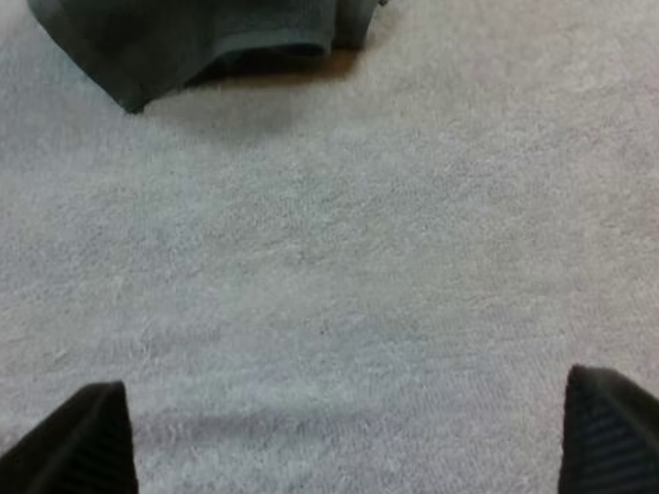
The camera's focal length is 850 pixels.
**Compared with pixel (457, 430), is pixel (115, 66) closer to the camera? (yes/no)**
no

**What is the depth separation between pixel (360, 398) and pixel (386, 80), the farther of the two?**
12.2 cm

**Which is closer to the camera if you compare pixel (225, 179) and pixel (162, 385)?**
pixel (162, 385)

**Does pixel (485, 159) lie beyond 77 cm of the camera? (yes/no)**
no

